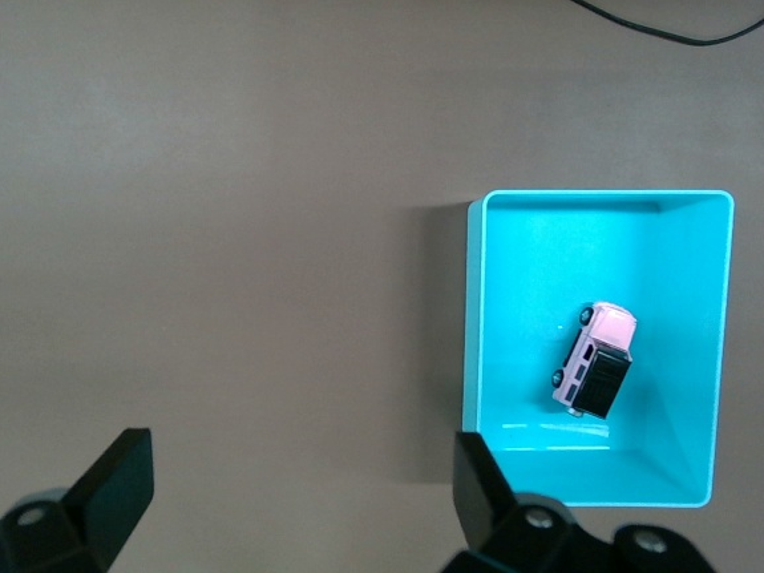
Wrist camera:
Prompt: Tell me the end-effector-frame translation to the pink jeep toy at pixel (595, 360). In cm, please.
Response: right 27.2 centimeters / down 8.8 centimeters / forward 34.6 centimeters

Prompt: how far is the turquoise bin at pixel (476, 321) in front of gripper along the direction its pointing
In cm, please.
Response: roughly 30.9 centimeters

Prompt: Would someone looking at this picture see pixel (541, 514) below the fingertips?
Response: yes

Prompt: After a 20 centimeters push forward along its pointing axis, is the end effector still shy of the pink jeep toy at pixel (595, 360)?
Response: yes

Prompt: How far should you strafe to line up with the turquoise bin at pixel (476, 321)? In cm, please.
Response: right 13.8 centimeters

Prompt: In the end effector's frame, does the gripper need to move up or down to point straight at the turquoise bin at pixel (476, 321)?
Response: down

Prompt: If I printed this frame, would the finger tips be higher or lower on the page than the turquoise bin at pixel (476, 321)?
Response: lower

